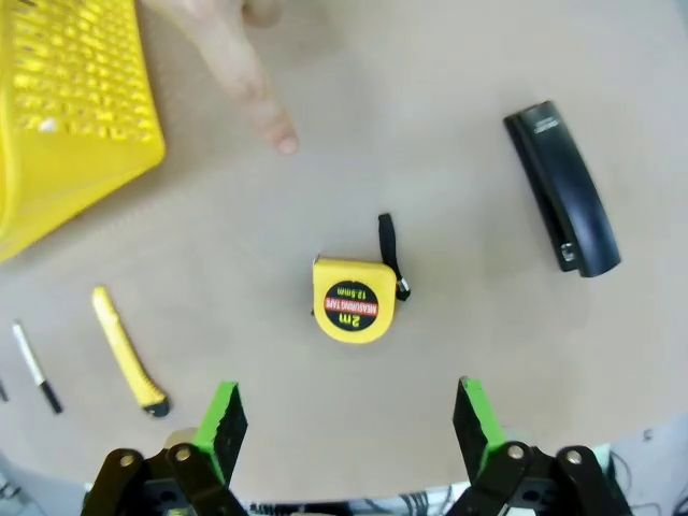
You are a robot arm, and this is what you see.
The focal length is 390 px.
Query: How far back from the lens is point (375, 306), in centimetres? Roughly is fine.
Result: about 26 centimetres
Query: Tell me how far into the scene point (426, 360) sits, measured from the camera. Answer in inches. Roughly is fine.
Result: about 12 inches
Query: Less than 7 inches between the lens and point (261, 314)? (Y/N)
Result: N
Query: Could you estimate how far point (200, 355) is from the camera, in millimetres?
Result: about 366 millimetres
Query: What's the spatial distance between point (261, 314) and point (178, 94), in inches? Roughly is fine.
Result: about 8 inches
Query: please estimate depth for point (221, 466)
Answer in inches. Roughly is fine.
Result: about 4 inches
